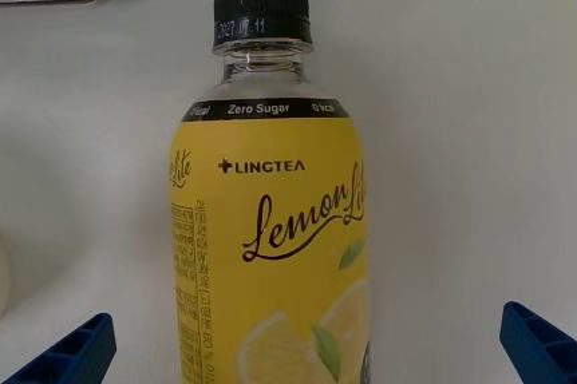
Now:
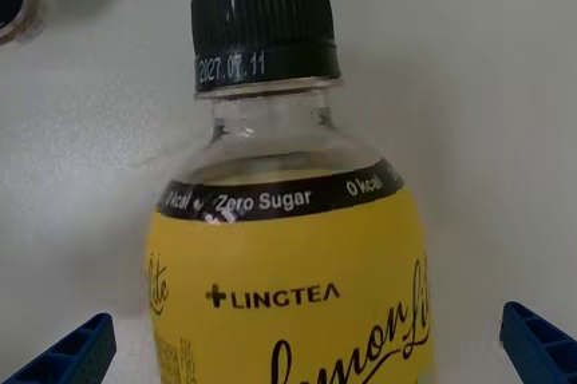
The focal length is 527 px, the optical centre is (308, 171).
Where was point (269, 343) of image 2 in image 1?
[258, 196]
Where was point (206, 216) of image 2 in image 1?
[221, 116]
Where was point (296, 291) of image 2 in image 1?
[277, 162]
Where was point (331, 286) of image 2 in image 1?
[299, 162]
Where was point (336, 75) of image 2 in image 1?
[308, 41]
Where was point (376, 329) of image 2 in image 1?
[326, 197]
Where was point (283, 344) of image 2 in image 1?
[266, 197]
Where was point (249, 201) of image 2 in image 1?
[250, 108]
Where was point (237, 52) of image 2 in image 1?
[246, 18]
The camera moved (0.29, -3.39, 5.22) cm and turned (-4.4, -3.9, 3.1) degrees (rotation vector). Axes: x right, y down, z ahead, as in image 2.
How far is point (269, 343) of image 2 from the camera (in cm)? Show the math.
Same point in image 1: (258, 196)
Lens distortion: small
Corrected for the turn = (258, 196) rotated by (4.4, 3.9, -3.1) degrees = (294, 157)
Shift in y = 157 - 343 = -186 px
Pixels from centre = 157 - 171 = -14 px
Depth = (focal length * move down - pixels from centre * move ahead) / shift = (527 * (-3.39) - (-14) * 5.22) / (-186) = (-1786.53 - (-73.08)) / (-186) = -1713.45 / (-186) = 9.2 cm
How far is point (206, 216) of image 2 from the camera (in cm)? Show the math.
Same point in image 1: (221, 116)
Lens distortion: small
Corrected for the turn = (221, 116) rotated by (4.4, 3.9, -3.1) degrees = (253, 79)
Shift in y = 79 - 216 = -137 px
Pixels from centre = 79 - 171 = -92 px
Depth = (focal length * move down - pixels from centre * move ahead) / shift = (527 * (-3.39) - (-92) * 5.22) / (-137) = (-1786.53 - (-480.24)) / (-137) = -1306.29 / (-137) = 9.5 cm
